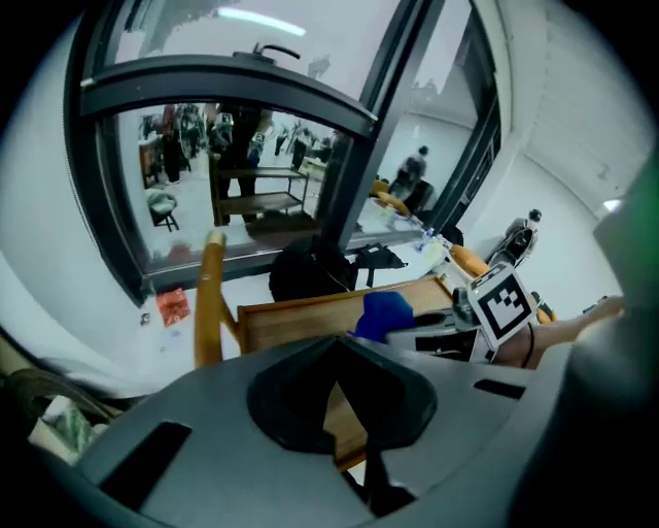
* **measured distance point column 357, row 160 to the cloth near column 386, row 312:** 0.594 metres
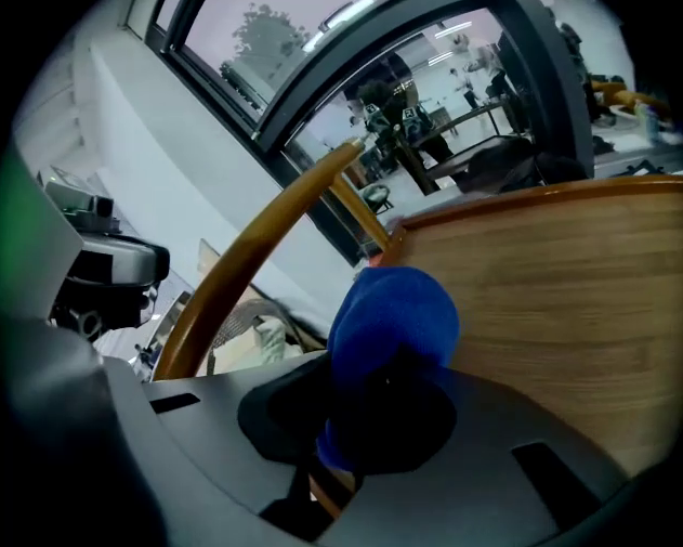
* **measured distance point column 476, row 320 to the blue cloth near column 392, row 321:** 0.075 metres
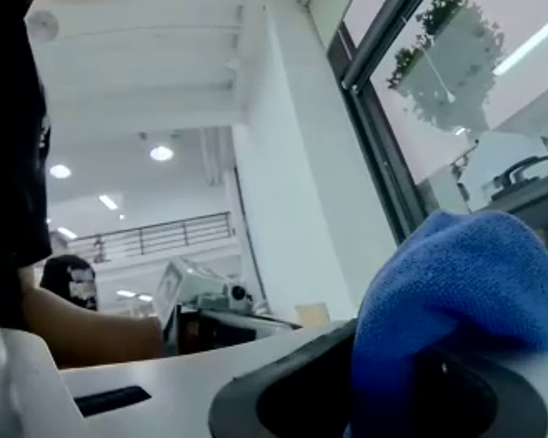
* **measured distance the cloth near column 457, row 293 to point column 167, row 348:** 0.291 metres
